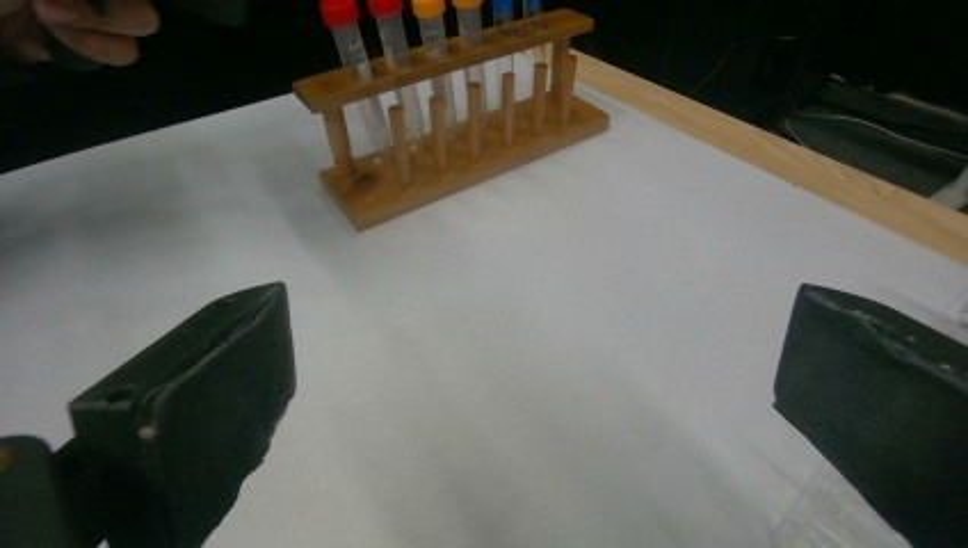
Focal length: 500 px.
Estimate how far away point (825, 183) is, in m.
0.408
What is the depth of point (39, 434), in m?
0.240
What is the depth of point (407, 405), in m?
0.249
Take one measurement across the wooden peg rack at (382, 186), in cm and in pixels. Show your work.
Physical span ≈ 19.6 cm
Opposite edges: (334, 154), (571, 86)
Span in pixels = √((571 − 334)² + (154 − 86)²) = 247 px
